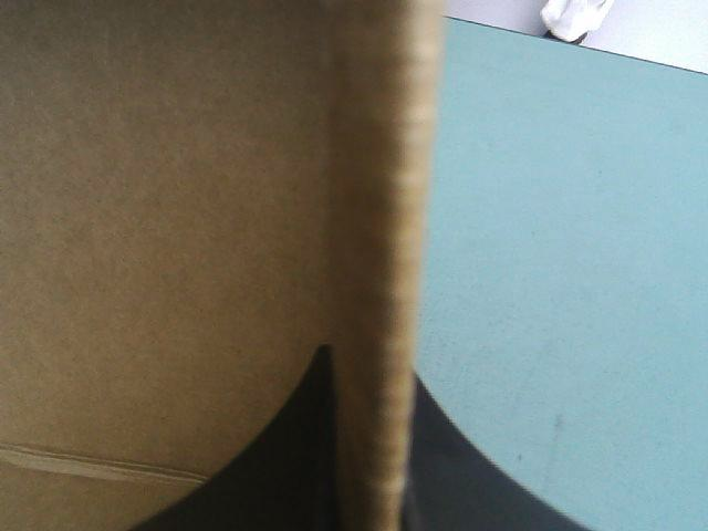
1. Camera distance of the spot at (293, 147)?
16.7 cm
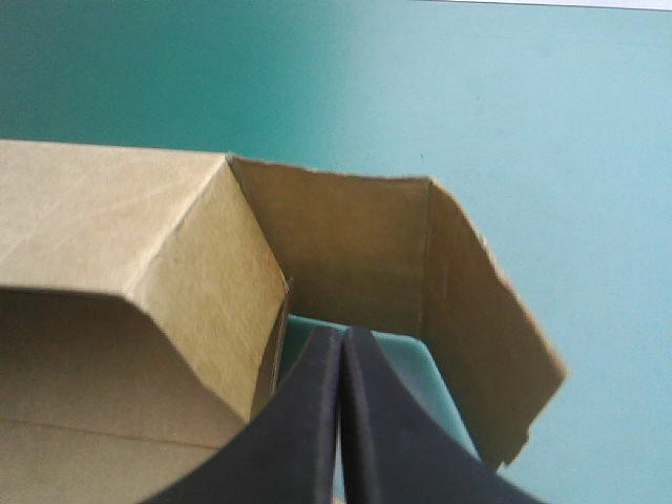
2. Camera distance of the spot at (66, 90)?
55.6 cm
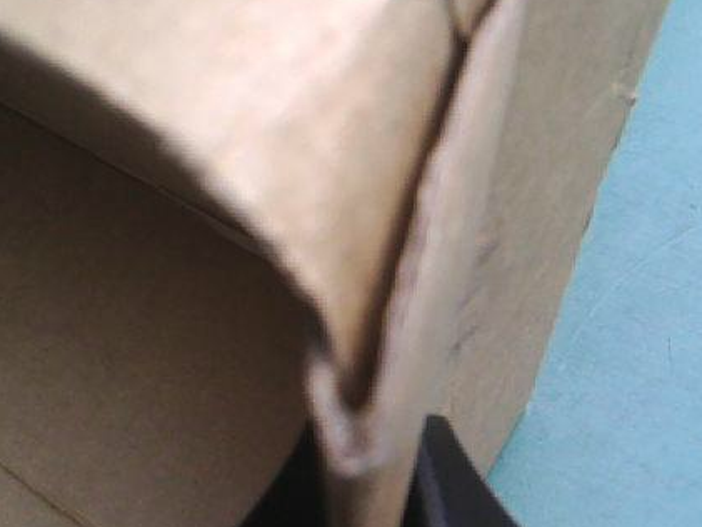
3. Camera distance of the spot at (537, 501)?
23.3 cm
